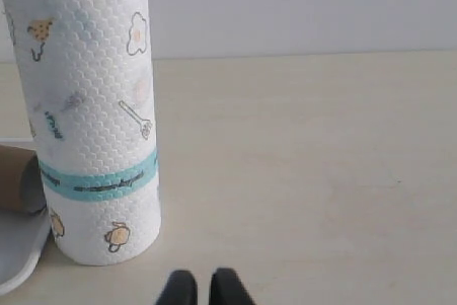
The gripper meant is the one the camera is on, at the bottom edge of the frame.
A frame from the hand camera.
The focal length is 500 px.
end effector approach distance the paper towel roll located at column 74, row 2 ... 17.7 cm
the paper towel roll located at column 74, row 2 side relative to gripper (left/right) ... left
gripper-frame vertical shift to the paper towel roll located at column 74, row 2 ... 6.3 cm up
